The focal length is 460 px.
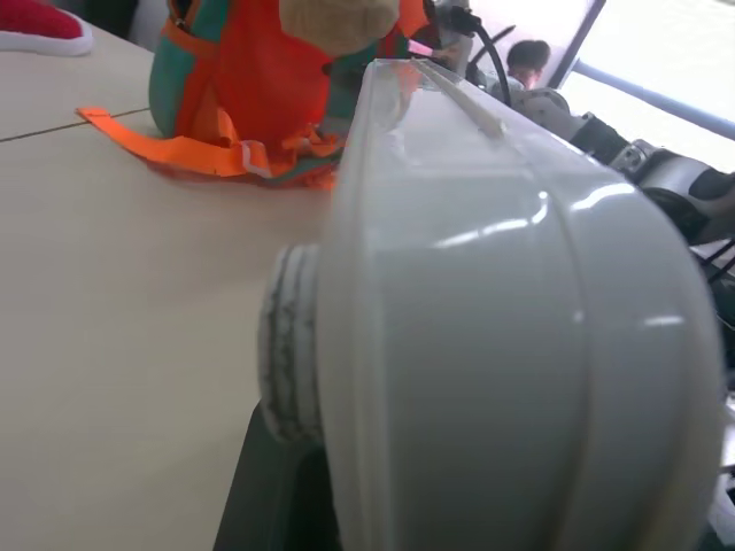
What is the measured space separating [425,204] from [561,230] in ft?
0.057

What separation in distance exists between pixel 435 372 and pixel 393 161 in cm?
3.6

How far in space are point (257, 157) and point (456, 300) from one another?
357 millimetres

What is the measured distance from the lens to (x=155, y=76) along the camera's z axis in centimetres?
37.8

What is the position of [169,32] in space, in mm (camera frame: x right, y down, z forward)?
(-157, -194, 353)

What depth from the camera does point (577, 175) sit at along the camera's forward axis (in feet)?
0.215

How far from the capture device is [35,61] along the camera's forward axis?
0.421m

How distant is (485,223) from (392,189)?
0.014m

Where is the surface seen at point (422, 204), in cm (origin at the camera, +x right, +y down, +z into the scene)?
(0.7, -1.0, 6.0)

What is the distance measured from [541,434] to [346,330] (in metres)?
0.025

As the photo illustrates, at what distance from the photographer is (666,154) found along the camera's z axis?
1.246ft

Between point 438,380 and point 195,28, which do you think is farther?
point 195,28

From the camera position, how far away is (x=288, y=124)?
0.387 meters

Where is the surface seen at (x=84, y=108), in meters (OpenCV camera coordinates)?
(-0.238, -0.143, 0.376)

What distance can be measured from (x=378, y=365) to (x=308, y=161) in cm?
37.7

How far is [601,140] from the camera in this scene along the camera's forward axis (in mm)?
398

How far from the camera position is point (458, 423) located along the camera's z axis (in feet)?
0.165

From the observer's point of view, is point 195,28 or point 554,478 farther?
point 195,28

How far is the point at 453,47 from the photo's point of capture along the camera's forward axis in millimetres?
337

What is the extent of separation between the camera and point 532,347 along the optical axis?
0.167ft
